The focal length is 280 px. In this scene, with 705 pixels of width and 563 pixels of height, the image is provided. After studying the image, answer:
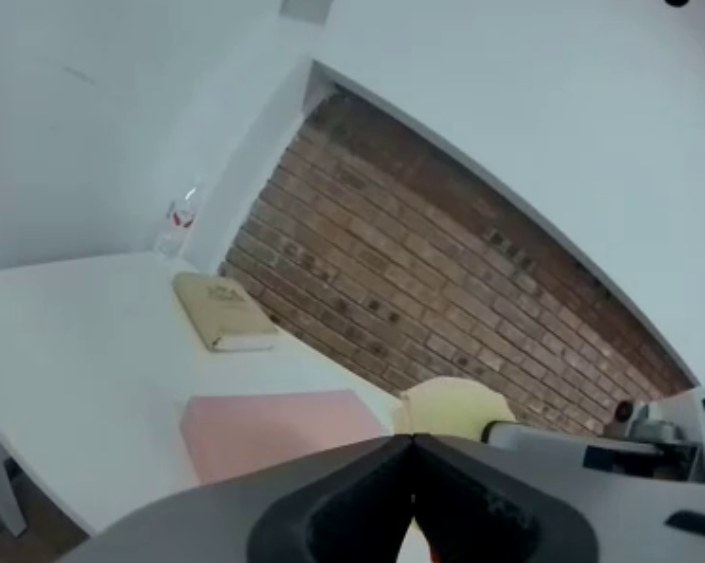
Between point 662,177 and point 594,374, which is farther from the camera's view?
point 594,374

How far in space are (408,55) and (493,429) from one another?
35.43 inches

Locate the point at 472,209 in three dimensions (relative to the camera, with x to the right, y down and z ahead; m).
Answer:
(0.384, -0.241, 0.868)

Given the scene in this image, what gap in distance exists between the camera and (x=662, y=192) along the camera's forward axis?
628 mm

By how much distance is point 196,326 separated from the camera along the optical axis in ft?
1.807

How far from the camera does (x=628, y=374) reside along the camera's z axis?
0.861m

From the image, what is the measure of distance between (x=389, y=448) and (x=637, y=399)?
1.578 metres

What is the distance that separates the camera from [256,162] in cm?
84.6

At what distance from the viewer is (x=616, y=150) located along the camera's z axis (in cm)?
63.7

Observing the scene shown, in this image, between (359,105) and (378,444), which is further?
(359,105)

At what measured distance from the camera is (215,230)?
87.0 centimetres

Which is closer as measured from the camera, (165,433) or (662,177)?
(165,433)

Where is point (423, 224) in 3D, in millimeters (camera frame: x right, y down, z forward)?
(223, -185, 893)

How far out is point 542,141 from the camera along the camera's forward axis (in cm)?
67.1

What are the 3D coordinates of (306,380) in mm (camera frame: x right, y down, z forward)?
(-106, 215, 618)

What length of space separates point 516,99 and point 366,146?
1.560 ft

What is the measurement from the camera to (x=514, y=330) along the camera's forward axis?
898 mm

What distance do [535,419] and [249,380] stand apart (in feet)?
3.523

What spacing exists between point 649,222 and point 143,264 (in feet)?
4.885

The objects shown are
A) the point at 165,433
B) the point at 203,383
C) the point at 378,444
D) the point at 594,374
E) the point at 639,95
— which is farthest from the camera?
the point at 594,374

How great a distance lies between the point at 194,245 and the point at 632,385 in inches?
70.45

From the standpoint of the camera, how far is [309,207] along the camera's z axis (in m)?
0.926

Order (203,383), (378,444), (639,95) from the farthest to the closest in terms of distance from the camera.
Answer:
(639,95) → (203,383) → (378,444)
